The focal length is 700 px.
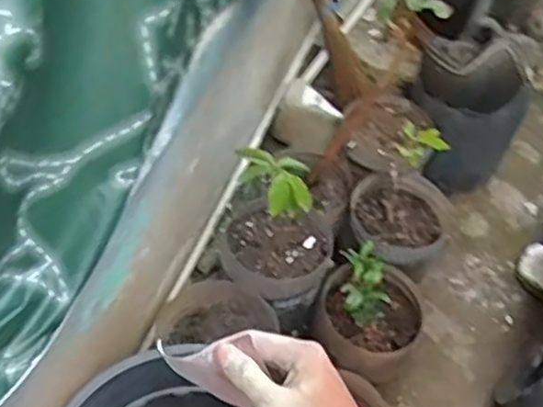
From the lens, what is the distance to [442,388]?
1.73 metres

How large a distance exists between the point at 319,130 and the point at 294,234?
487 millimetres

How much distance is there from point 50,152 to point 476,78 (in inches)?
52.09

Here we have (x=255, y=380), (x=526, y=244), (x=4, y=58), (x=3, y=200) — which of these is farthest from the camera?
(x=526, y=244)

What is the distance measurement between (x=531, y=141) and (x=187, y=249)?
125.6 cm

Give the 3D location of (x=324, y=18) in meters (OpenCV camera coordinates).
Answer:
(0.159, -0.550, 2.089)

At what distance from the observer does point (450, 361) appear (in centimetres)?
178.4

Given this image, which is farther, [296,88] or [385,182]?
[296,88]

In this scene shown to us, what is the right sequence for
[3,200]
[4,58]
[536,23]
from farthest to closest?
1. [536,23]
2. [3,200]
3. [4,58]

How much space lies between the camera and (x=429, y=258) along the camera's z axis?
6.283ft

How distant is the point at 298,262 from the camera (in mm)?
1609

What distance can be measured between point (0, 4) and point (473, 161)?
5.443 feet

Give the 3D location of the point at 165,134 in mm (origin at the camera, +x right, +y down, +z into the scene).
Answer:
(-176, -115, 1167)

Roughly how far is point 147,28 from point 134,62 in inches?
1.65

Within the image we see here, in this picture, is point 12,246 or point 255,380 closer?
point 255,380

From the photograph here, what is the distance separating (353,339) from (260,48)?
0.76 metres

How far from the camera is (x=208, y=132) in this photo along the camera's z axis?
1.59 meters

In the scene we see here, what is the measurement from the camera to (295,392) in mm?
483

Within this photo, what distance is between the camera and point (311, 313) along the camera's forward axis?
5.751 ft

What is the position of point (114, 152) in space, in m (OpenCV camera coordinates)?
(-0.196, -0.063, 0.874)

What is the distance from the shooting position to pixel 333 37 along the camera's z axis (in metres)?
2.16

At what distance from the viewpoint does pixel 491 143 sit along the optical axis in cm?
200.5

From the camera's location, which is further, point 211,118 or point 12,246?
point 211,118
